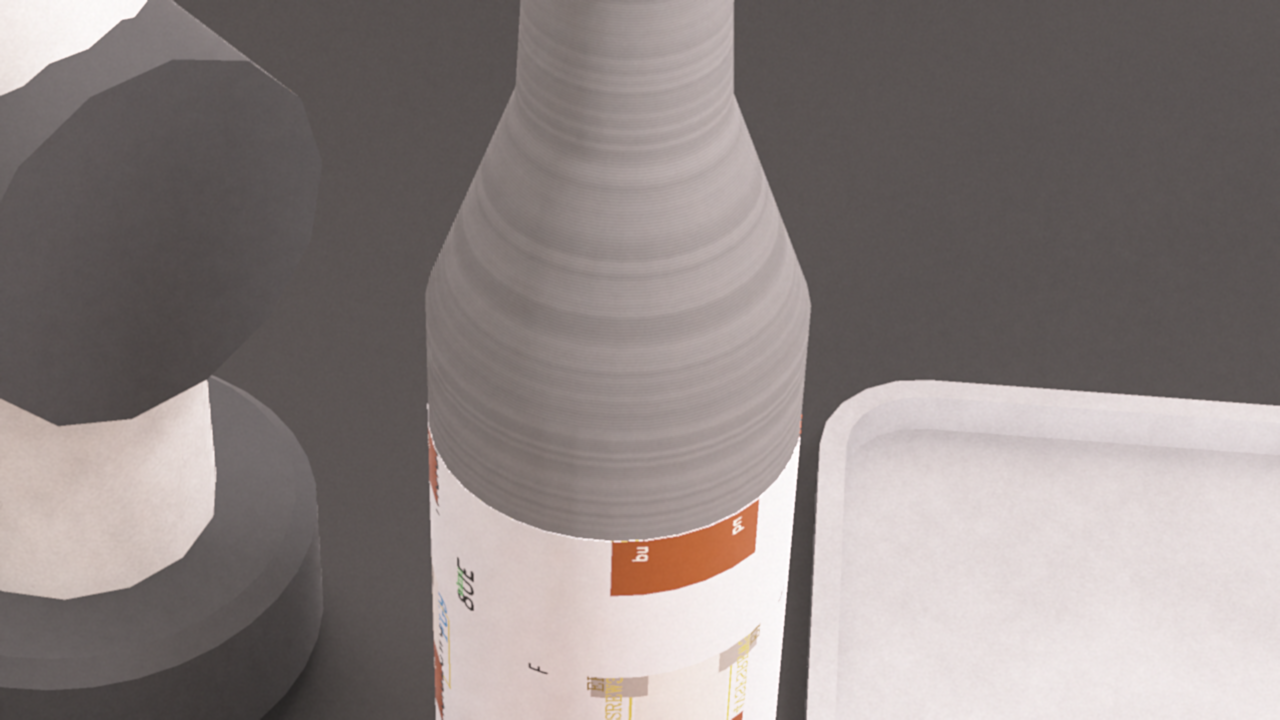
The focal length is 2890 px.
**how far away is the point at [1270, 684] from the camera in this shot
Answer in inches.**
From the viewpoint of this photo, the point at [1270, 684] is 22.6 inches away.

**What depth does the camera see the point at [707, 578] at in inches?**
The camera is separated from the point at [707, 578] by 17.8 inches.

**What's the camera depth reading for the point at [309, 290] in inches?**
The z-distance from the camera to the point at [309, 290] is 26.1 inches.

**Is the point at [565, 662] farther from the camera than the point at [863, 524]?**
Nope.

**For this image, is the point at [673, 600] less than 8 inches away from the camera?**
Nope.

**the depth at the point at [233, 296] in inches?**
The depth of the point at [233, 296] is 19.8 inches.

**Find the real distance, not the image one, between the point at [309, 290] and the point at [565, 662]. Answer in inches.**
Measured in 3D, the distance from the point at [309, 290] to the point at [565, 662] is 8.7 inches.

